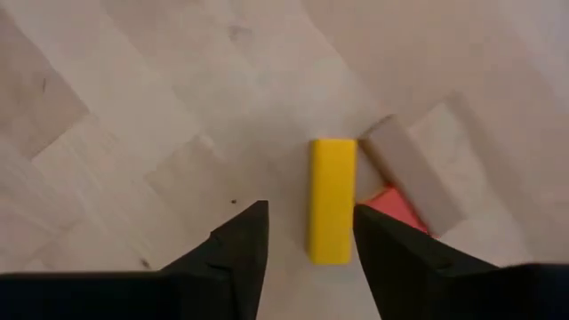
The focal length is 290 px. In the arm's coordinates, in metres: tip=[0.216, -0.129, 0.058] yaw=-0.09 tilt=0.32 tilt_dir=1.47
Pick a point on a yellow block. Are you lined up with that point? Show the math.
Yellow block: at (332, 197)
Where the gripper would land: (303, 188)
Gap right in the picture: about 0.015 m
Gap up in the picture: about -0.005 m
Picture right, in the arm's axes = (cos(yaw), sin(yaw)) = (cos(-0.09), sin(-0.09)) = (0.996, -0.090)
Picture up, in the arm's axes = (-sin(yaw), cos(yaw)) = (0.090, 0.996)
Move = gap right * picture right + gap up * picture up = 0.015 * (0.996, -0.090) + (-0.005) * (0.090, 0.996) = (0.014, -0.006) m
New position = tip + move = (0.216, -0.129) + (0.014, -0.006) = (0.230, -0.135) m
Distance to move = sqrt(0.014^2 + (-0.006)^2) = 0.015 m
Lined up (within 0.02 m)? 0.015 < 0.02, so yes
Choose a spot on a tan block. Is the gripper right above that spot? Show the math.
Tan block: at (411, 174)
Where the gripper would land: (303, 188)
Gap right in the picture: about 0.060 m
Gap up in the picture: about 0.009 m
Picture right, in the arm's axes = (cos(yaw), sin(yaw)) = (cos(-0.09), sin(-0.09)) = (0.996, -0.090)
Picture up, in the arm's axes = (-sin(yaw), cos(yaw)) = (0.090, 0.996)
Move = gap right * picture right + gap up * picture up = 0.060 * (0.996, -0.090) + 0.009 * (0.090, 0.996) = (0.061, 0.004) m
New position = tip + move = (0.216, -0.129) + (0.061, 0.004) = (0.277, -0.125) m
Distance to move = sqrt(0.061^2 + 0.004^2) = 0.061 m
Lined up (within 0.02 m)? 0.061 >= 0.02, so no
